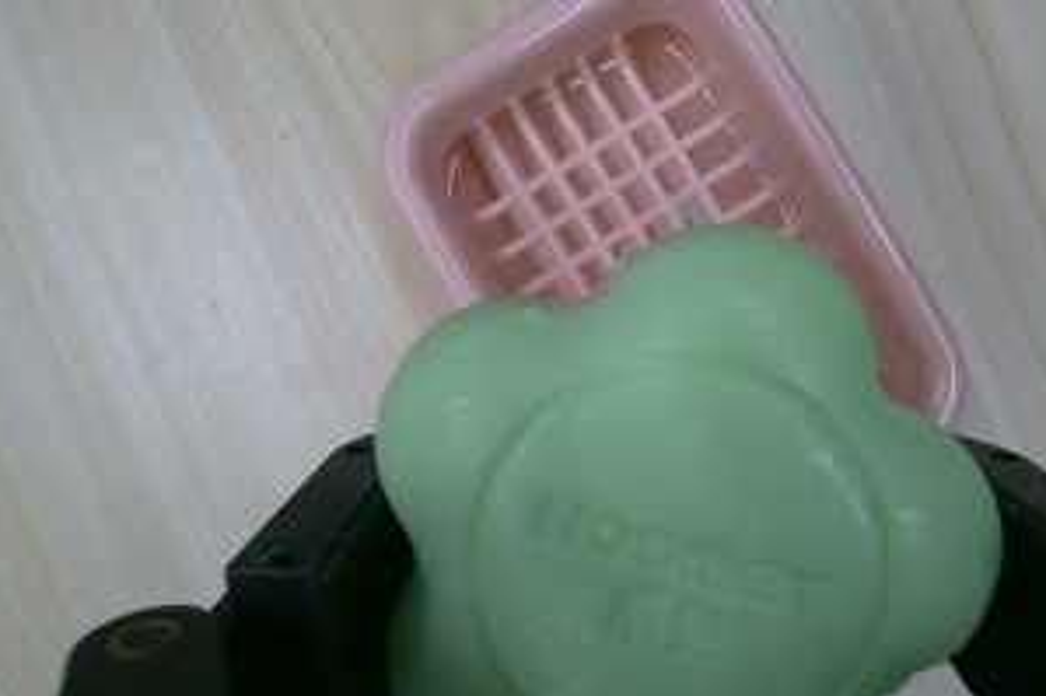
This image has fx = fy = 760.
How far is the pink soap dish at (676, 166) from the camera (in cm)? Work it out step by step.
True size: about 10.3 cm
Opposite edges: (399, 102), (887, 223)
Apparent size = sqrt((887 - 399)^2 + (223 - 102)^2) = 503 px
Depth = focal length * true size / apparent size = 760 * 10.3 / 503 = 15.6 cm
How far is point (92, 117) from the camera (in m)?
0.189
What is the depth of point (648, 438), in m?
0.068
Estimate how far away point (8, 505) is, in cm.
18.8
